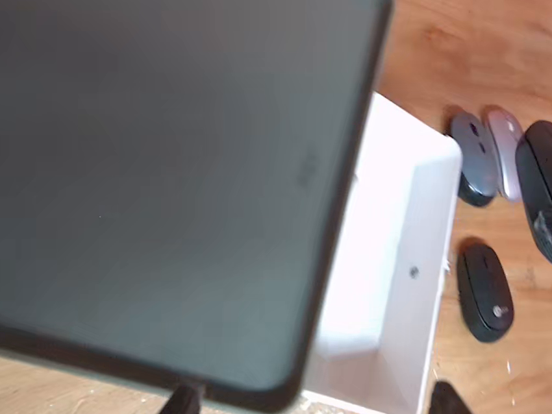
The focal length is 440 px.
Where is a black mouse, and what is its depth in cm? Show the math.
Location: (486, 299)
Edges: (460, 296), (508, 286)
Span in the image = √((508 - 460)² + (296 - 286)²) = 49 px
Actual span ≈ 5.7 cm
Distance = focal length · actual span / span in the image = 440 · 5.7 / 49 = 51.2 cm
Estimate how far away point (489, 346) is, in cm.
49.2
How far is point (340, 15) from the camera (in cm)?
22.0
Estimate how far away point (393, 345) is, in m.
0.333
